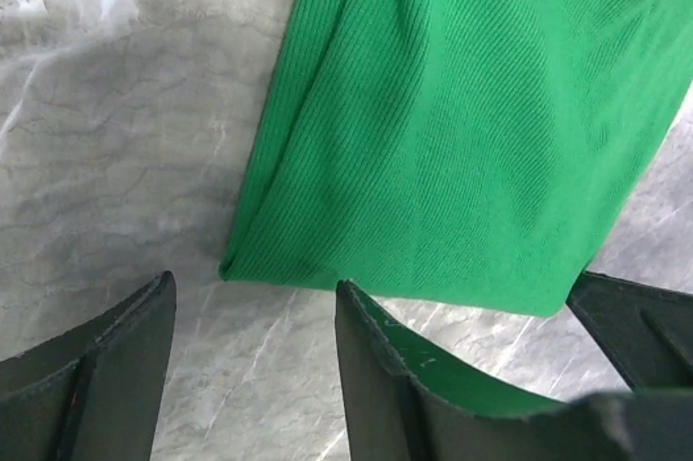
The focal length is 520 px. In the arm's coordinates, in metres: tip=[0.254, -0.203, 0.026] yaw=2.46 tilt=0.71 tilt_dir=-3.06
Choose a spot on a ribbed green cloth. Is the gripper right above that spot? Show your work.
Ribbed green cloth: pixel (485, 67)
Going straight down, the gripper lands at: (236, 273)
Gap right in the picture ≈ 0.084 m
Gap up in the picture ≈ 0.058 m
Picture right, in the arm's axes = (cos(yaw), sin(yaw)) = (cos(2.46), sin(2.46)) = (-0.777, 0.630)
Picture up, in the arm's axes = (-sin(yaw), cos(yaw)) = (-0.630, -0.777)
Move = gap right × picture right + gap up × picture up = 0.084 × (-0.777, 0.630) + 0.058 × (-0.630, -0.777) = (-0.102, 0.008) m
Goal = tip + move = (0.254, -0.203) + (-0.102, 0.008) = (0.152, -0.195) m
Length of the move = √((-0.102)² + 0.008²) = 0.102 m
Lined up (within 0.02 m)? 0.102 ≥ 0.02, so no
